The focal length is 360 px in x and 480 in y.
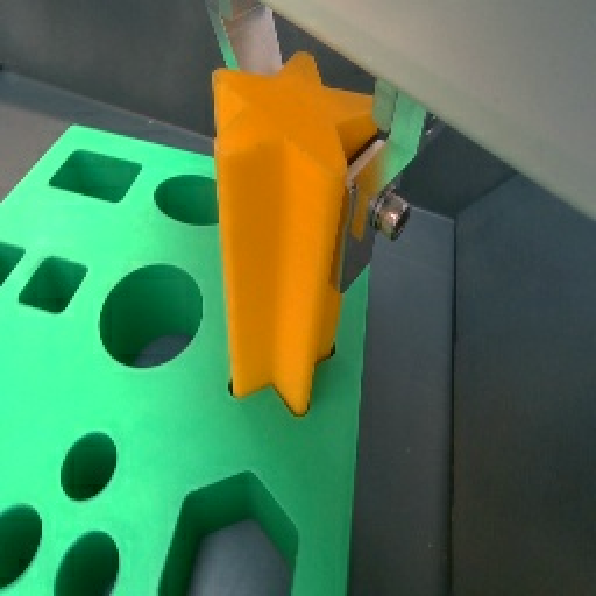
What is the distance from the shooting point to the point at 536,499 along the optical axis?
17.1 cm

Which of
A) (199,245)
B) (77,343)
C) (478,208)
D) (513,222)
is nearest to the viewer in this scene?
(77,343)

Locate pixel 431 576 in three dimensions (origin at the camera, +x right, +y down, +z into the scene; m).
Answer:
(0.072, 0.108, 0.185)

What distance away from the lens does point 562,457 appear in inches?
6.76

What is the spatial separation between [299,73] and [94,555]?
0.497ft

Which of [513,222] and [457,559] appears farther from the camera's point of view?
[513,222]

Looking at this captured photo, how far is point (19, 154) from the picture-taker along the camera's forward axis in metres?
0.329

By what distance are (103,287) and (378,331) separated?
7.02 inches

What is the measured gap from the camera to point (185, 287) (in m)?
0.210

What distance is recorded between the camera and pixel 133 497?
5.41 inches

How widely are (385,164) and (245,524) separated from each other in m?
0.140

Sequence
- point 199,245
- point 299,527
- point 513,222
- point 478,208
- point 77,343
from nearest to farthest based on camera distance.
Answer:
point 299,527 < point 77,343 < point 199,245 < point 513,222 < point 478,208

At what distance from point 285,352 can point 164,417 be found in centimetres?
5.7

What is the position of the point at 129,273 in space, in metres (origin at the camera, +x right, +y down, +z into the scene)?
(-0.091, -0.010, 0.202)

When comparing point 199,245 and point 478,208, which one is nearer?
point 199,245

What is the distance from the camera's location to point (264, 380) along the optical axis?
165 millimetres

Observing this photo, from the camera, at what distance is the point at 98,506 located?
5.25 inches

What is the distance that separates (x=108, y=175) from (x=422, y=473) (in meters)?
0.258

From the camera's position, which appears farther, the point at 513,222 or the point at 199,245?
the point at 513,222

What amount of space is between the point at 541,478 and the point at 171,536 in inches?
6.69

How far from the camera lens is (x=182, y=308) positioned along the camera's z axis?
0.223 m

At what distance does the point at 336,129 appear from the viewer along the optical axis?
107 millimetres

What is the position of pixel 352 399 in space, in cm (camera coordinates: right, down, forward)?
(2.9, 3.7, 17.4)
